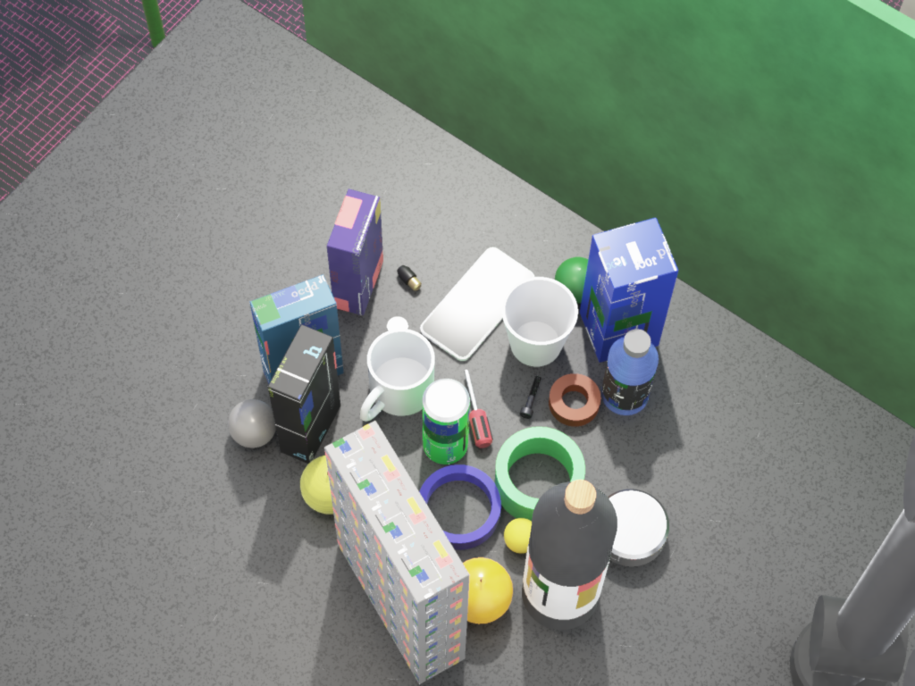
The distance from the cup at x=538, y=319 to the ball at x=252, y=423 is 37 cm.
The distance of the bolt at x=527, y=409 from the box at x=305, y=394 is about 30 cm.
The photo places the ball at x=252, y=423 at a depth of 206 cm.
